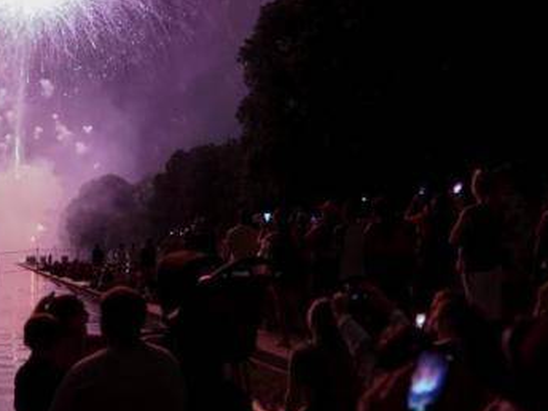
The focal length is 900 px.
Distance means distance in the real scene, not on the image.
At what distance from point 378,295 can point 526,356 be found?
10.8 feet

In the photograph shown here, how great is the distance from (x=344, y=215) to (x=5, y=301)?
707 inches

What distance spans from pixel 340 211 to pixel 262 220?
17.6ft

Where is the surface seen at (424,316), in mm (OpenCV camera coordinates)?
(997, 737, 6194)

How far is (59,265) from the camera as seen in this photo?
182 feet

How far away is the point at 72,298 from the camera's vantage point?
7.93 meters

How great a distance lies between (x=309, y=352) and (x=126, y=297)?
1.62 meters

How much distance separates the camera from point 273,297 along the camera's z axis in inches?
592

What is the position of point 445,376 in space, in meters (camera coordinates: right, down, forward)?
(0.57, 0.58, 3.16)

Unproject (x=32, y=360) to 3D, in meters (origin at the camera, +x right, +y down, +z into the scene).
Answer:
(-1.84, 1.19, 6.78)

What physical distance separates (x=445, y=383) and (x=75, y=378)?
102 inches

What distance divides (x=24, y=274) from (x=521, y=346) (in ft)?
192

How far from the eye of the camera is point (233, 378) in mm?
8210

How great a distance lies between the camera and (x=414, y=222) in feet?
39.5

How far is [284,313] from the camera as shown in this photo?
541 inches

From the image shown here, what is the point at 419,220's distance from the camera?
11.9 m

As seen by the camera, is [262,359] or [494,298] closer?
[494,298]

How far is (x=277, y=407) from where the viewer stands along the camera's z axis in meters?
9.37

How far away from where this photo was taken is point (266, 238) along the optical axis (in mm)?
13580
